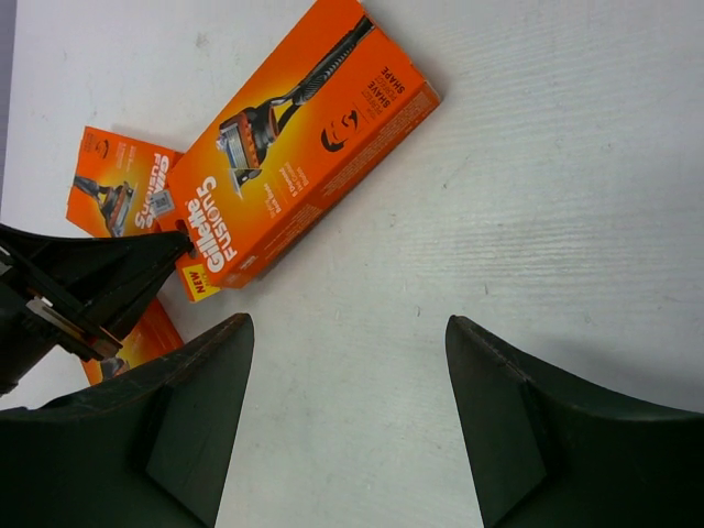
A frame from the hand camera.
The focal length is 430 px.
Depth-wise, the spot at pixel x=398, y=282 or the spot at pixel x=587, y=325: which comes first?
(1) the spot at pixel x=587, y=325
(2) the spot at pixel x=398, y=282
1
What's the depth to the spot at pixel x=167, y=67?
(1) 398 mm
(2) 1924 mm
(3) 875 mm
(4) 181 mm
1
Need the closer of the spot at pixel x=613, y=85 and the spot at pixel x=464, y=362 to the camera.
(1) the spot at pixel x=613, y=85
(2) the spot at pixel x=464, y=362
2
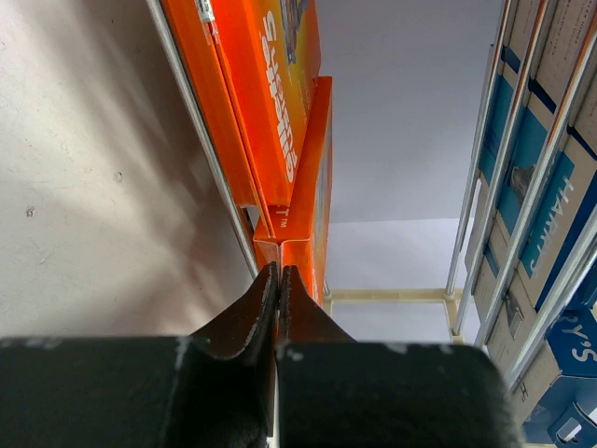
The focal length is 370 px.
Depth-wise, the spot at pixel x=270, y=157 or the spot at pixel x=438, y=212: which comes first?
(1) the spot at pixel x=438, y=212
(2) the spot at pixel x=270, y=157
2
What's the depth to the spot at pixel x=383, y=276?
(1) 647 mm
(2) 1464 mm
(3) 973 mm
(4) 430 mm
1
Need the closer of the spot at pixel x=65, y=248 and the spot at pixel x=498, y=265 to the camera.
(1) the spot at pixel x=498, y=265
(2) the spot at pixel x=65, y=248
2
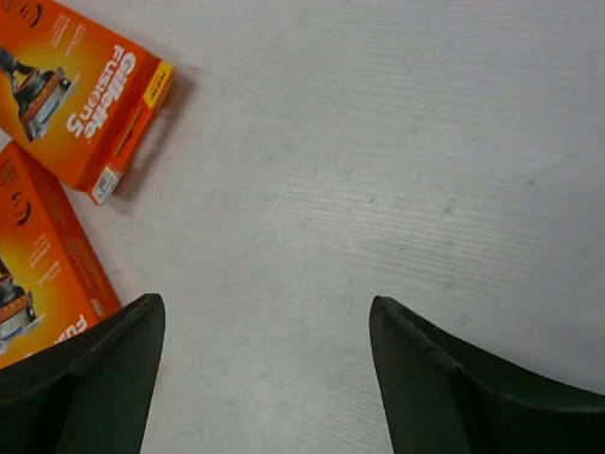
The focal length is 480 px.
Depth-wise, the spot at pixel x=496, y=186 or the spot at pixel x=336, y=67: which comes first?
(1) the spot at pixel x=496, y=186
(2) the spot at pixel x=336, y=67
1
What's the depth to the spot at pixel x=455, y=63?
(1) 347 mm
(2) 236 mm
2
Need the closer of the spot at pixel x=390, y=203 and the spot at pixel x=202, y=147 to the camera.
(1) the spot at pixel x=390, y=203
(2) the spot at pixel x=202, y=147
1
